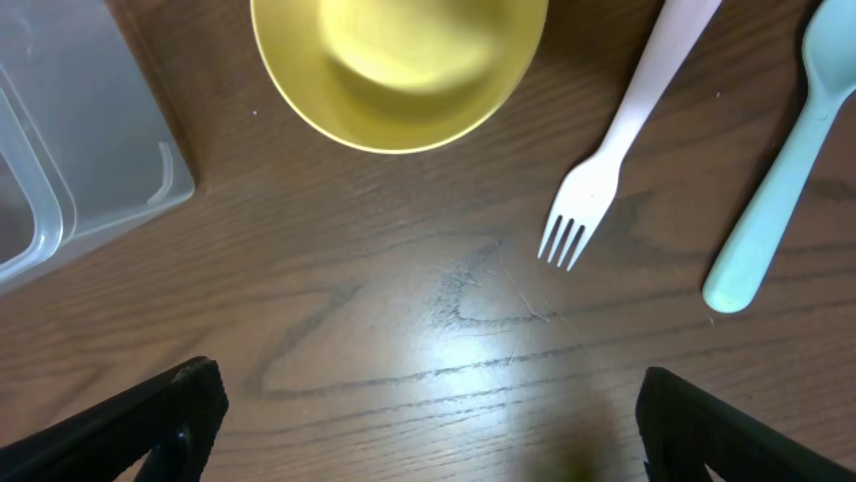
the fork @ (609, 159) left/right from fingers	Right by 87mm.
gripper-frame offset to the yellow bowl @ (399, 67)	Left by 13mm; up by 59mm; forward by 160mm.
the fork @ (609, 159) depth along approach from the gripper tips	131mm.
